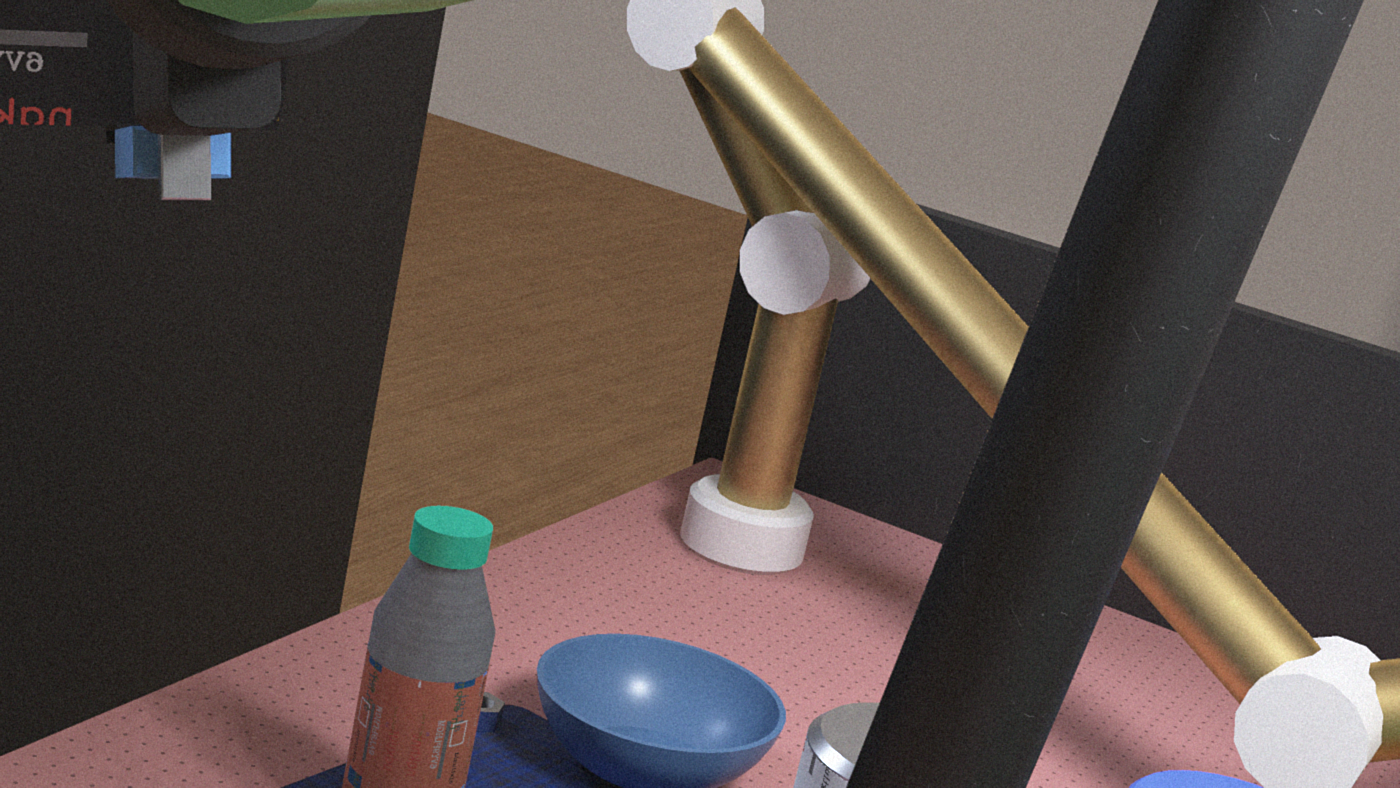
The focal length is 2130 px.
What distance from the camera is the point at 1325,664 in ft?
2.908

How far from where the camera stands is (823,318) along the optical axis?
1.173 metres

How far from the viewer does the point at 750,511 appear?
3.917 ft

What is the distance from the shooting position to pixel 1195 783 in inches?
29.95

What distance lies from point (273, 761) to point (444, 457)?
8.355ft

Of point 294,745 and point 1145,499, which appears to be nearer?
point 1145,499

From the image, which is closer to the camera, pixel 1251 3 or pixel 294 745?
pixel 1251 3

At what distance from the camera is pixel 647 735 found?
38.23 inches

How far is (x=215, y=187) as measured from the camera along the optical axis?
128.6cm

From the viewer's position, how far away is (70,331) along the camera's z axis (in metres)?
1.213

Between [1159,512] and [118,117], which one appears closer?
[118,117]

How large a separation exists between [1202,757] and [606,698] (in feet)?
1.062

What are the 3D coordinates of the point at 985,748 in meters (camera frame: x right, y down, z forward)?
(0.078, 0.096, 0.580)

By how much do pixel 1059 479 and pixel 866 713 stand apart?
25.4 cm

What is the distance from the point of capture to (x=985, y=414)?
128.8 centimetres

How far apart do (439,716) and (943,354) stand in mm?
344

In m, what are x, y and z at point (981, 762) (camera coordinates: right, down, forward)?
(0.077, 0.101, 0.581)
